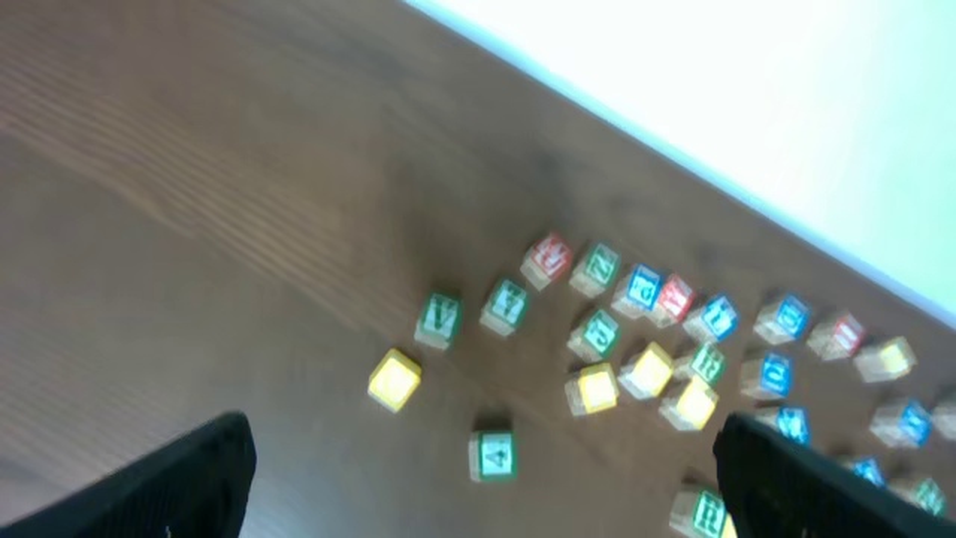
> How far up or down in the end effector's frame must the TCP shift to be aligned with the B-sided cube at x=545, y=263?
down by 11.9 centimeters
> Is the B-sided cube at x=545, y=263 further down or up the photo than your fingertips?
up
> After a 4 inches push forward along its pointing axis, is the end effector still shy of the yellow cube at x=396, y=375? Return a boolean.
true
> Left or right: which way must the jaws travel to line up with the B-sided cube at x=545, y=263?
right
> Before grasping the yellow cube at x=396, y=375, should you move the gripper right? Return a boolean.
false
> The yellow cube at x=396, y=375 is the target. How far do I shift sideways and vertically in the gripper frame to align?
left by 6.6 centimeters, down by 16.8 centimeters
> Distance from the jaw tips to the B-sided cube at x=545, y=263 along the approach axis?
33.1 centimeters
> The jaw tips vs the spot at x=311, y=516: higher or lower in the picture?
higher
